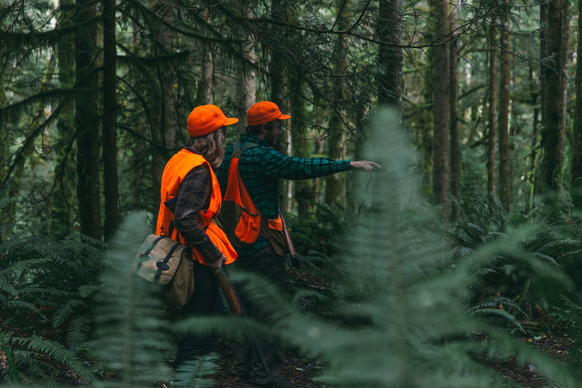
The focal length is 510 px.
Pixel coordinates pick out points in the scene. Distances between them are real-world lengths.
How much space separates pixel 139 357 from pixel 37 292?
484cm

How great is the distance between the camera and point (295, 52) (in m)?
6.29

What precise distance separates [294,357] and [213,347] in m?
1.30

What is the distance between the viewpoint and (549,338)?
19.0 ft

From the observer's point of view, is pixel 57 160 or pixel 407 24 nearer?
pixel 407 24

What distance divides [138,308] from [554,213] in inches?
301

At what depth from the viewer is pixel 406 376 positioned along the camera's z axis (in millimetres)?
750

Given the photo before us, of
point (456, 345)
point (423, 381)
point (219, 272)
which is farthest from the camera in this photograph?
point (219, 272)

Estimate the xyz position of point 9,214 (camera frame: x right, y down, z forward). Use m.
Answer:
(-3.53, 0.25, 6.37)

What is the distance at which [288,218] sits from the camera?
9.38 metres

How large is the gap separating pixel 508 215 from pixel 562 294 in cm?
315

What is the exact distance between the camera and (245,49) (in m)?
9.33

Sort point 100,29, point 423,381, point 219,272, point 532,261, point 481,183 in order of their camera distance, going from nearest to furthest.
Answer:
point 423,381
point 532,261
point 219,272
point 100,29
point 481,183

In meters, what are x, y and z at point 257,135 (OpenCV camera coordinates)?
(-0.33, -0.57, 4.90)

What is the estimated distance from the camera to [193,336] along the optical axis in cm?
416

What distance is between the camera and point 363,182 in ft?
2.92

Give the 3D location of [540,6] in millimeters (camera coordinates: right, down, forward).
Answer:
(4923, -3698, 9992)

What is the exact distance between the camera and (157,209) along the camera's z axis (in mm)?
9594

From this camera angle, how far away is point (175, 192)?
4086 mm

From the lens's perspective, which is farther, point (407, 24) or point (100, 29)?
point (100, 29)

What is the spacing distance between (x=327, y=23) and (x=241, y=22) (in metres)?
1.00

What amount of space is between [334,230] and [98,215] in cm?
386
